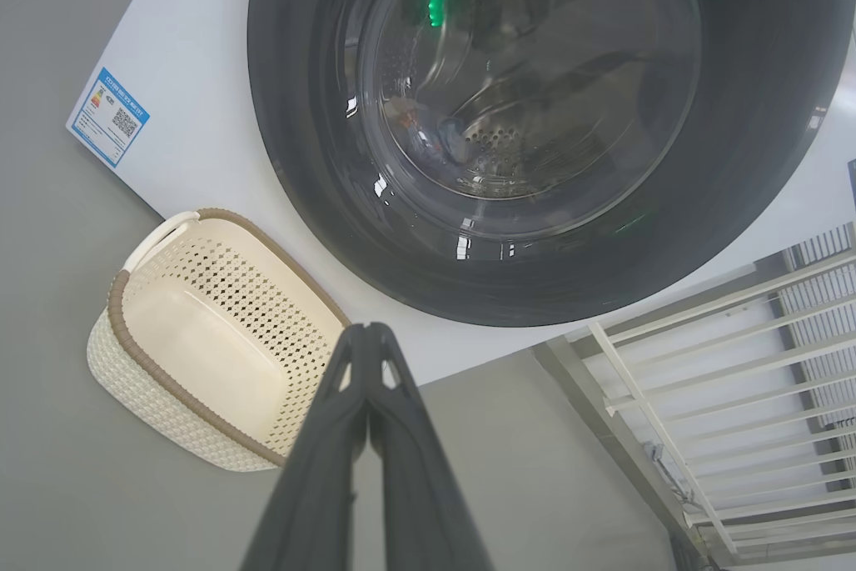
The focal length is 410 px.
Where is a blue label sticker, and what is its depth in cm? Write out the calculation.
Position in the image: (110, 119)
Edges: (84, 101), (136, 136)
Size in pixels = √((136 - 84)² + (136 - 101)²) = 63 px
Real size ≈ 7.2 cm
Distance from the camera = focal length × real size / size in pixels = 410 × 7.2 / 63 = 46.9 cm
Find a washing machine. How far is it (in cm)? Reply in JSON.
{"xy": [525, 147], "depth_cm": 40.5}
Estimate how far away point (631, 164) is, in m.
0.368
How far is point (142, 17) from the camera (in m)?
0.393
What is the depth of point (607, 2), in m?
0.315
